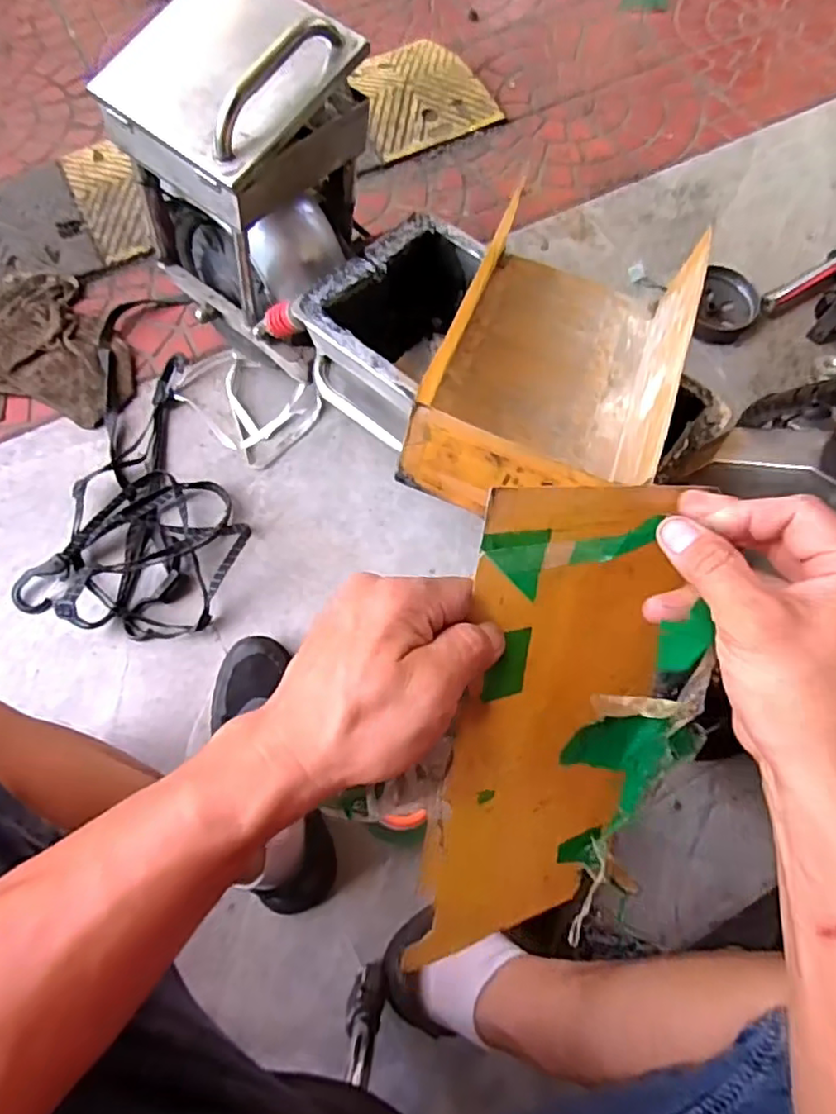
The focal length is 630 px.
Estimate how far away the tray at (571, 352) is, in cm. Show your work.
Opposite edges: (521, 190), (443, 500)
Real size ≈ 28.5 cm
Size in the image = √((521 − 443)² + (500 − 190)²) = 320 px
Distance = focal length × real size / size in the image = 630 × 28.5 / 320 = 56.1 cm
